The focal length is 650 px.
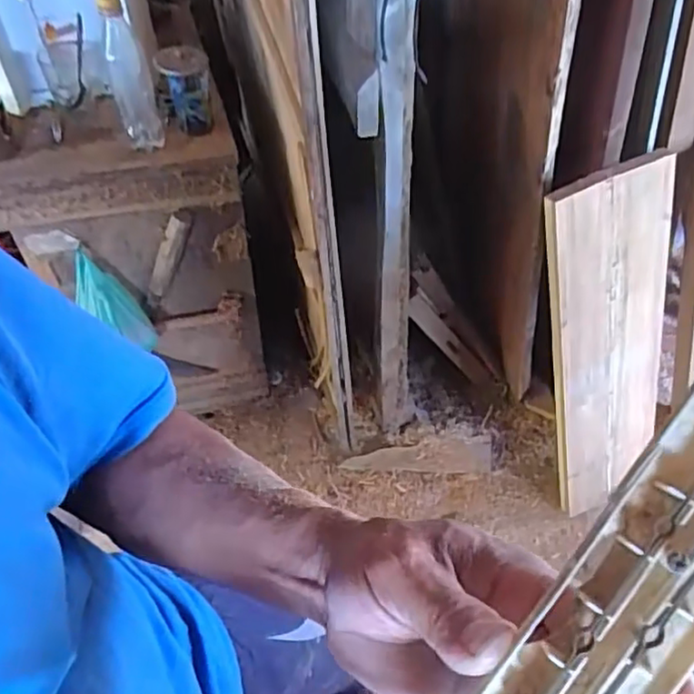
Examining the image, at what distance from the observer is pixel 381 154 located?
0.991 m

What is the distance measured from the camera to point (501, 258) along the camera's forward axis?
1359 millimetres

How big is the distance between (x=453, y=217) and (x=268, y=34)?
467 mm

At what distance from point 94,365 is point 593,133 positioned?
81.4 cm

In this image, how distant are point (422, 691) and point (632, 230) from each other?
933 mm

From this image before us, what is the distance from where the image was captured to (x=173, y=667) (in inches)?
15.49

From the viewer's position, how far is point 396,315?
1260mm

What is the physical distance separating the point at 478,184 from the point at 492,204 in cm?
5.1

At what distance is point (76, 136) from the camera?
4.160 feet

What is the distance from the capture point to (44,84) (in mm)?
1279

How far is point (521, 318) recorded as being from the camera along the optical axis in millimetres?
1313

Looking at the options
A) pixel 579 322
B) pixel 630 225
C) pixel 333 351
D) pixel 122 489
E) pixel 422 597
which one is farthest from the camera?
pixel 333 351

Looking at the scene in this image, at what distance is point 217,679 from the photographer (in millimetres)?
449

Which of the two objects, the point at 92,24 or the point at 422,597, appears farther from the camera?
the point at 92,24

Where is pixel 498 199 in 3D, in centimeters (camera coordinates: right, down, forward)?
(30.4, -28.1, 131.5)

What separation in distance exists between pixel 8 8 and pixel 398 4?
29.92 inches

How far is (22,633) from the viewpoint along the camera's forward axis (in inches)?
9.13

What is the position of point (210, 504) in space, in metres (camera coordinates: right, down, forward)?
(-0.070, 0.084, 0.336)

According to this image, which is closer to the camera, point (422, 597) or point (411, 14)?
point (422, 597)

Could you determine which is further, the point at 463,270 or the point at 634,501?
the point at 463,270

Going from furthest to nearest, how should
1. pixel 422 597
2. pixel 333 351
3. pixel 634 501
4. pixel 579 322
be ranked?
pixel 333 351, pixel 579 322, pixel 422 597, pixel 634 501

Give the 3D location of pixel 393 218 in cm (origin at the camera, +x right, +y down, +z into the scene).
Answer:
(8.2, -20.1, 109.7)

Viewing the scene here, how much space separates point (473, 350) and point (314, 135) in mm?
744
